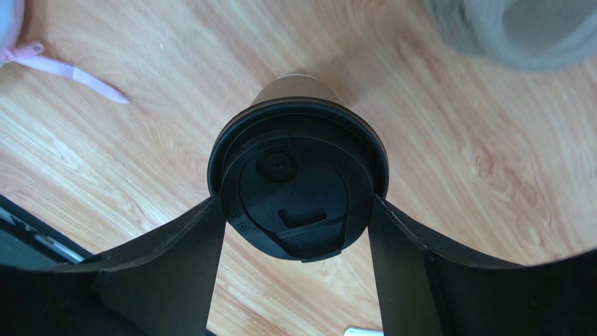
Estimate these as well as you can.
[INFO] pixel (32, 243)/pixel (494, 95) closer to camera: Pixel (494, 95).
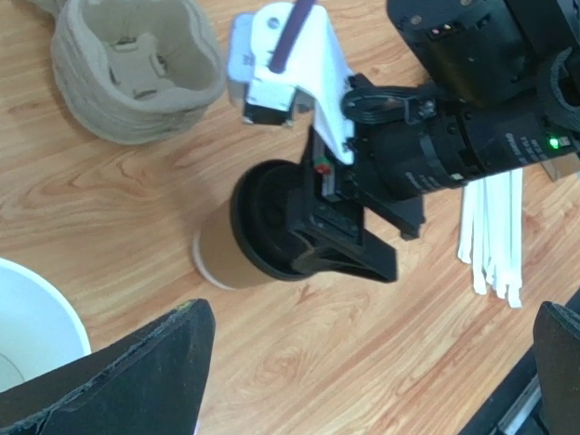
[INFO] pixel (66, 104)/pixel (126, 108) closer to camera: Pixel (126, 108).
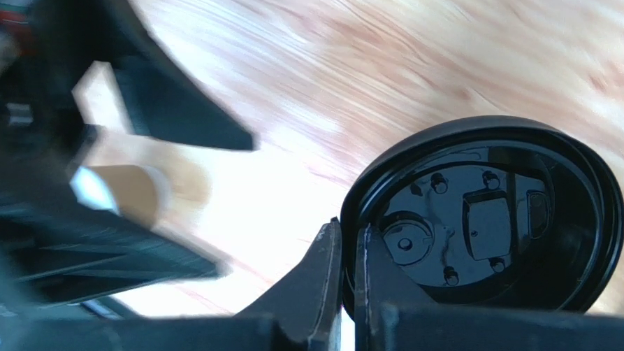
[INFO] pixel (573, 149)/pixel (295, 97) closer to camera: Pixel (573, 149).
